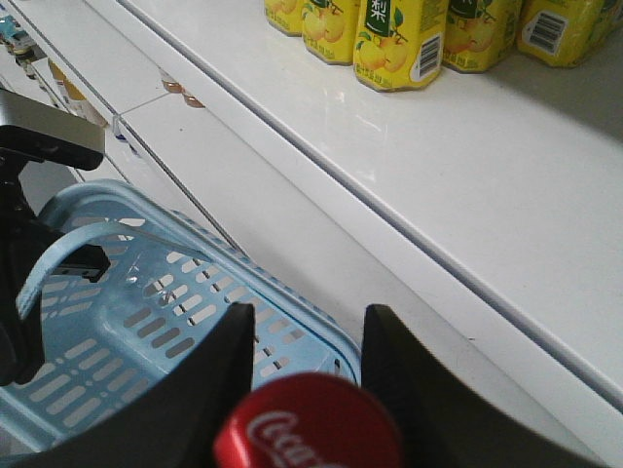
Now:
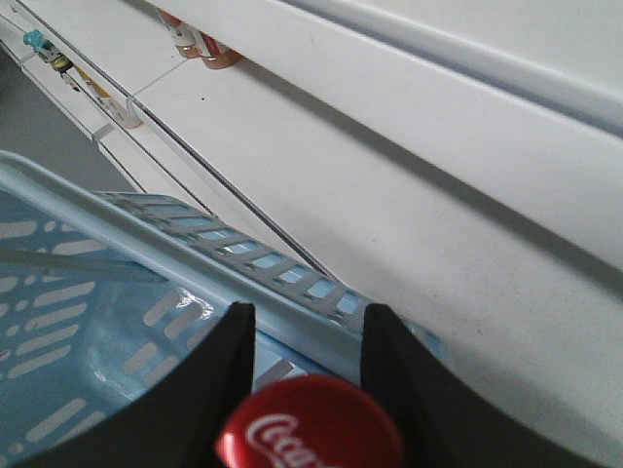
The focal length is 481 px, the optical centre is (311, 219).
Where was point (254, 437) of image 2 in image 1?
on the gripper
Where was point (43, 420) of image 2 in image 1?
[72, 348]
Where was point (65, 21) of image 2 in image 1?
[54, 30]
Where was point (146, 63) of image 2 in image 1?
[132, 88]
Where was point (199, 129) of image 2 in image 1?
[174, 153]
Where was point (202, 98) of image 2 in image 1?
[181, 129]
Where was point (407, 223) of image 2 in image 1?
[325, 251]
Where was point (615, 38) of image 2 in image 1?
[413, 196]
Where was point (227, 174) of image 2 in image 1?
[194, 193]
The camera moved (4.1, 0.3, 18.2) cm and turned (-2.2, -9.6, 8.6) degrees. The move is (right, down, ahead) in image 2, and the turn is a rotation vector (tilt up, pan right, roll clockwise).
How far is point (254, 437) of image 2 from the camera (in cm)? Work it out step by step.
Match in image 1: it moves with the camera, so can't triangulate
Depth ≈ 6.5 cm
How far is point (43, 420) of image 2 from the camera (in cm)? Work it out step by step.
Match in image 1: (72, 348)
Lens distortion: small
With the camera's turn undone = (72, 348) rotated by (2.2, 9.6, -8.6) degrees = (186, 347)
Shift in x = 186 − 43 = 143 px
Pixels from centre = 186 − 311 = -125 px
Depth = (focal length × move right − pixels from centre × move ahead) ÷ shift = (481 × 4.1 − (-125) × 18.2) ÷ 143 = (1972.1 − (-2275)) ÷ 143 = 4247.1 ÷ 143 = 29.7 cm
